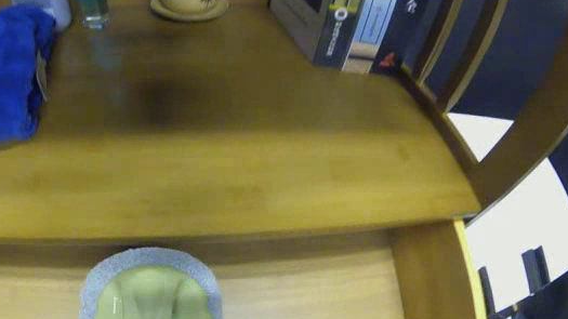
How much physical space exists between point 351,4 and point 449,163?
0.575 feet

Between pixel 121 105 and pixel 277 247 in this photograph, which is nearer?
pixel 121 105

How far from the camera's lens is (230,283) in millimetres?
287

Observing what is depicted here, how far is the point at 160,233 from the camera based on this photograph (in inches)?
7.29

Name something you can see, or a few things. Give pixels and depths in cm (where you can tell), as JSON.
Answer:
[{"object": "wooden countertop", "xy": [203, 151], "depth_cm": 23.3}, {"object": "pale greenish drawer handle", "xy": [149, 314]}]

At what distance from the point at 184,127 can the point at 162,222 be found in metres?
0.088

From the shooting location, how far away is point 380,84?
355 millimetres

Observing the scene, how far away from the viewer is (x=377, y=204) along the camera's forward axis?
0.795ft

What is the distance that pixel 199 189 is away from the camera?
0.212m

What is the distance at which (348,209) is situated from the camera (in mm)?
232

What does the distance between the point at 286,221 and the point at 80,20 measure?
13.66 inches

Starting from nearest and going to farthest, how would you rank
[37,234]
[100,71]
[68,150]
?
[37,234] < [68,150] < [100,71]

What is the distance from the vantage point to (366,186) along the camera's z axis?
0.822ft

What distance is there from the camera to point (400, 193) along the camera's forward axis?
25.6 centimetres

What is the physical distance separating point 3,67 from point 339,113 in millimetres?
261

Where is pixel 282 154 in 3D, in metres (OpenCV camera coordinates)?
(0.000, -0.004, 0.250)

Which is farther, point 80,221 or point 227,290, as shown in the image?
point 227,290

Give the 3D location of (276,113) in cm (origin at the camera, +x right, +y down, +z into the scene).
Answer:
(-0.5, -4.2, 28.0)
